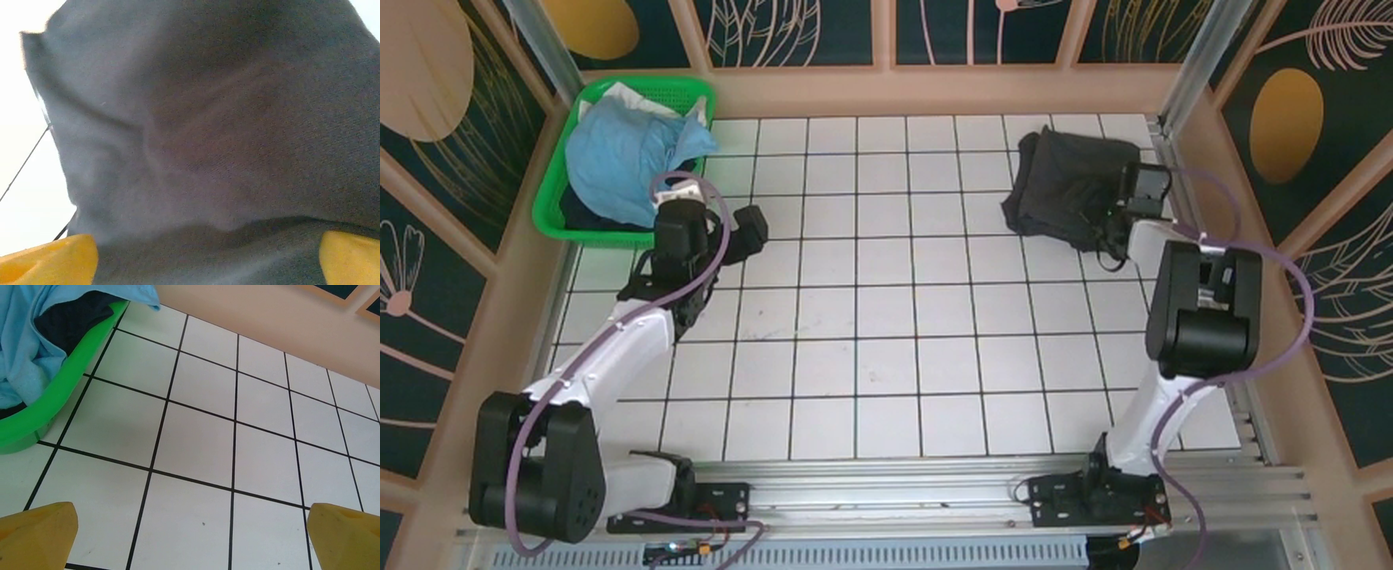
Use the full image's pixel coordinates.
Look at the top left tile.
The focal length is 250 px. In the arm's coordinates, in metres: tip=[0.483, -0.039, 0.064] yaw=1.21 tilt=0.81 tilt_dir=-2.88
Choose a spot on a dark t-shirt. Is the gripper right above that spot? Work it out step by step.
Dark t-shirt: pixel (220, 126)
Going straight down, the gripper lands at: (252, 230)
Offset right in the picture ≈ -0.016 m
Offset up in the picture ≈ 0.058 m
Picture right, in the arm's axes = (cos(yaw), sin(yaw)) = (cos(1.21), sin(1.21)) = (0.353, 0.936)
Picture up, in the arm's axes = (-sin(yaw), cos(yaw)) = (-0.936, 0.353)
Move = offset right * picture right + offset up * picture up = -0.016 * (0.353, 0.936) + 0.058 * (-0.936, 0.353) = (-0.060, 0.005) m
Target = tip + move = (0.483, -0.039) + (-0.060, 0.005) = (0.423, -0.034) m
Distance to move = sqrt((-0.060)^2 + 0.005^2) = 0.060 m
Lined up (within 0.02 m)? 0.060 >= 0.02, so no
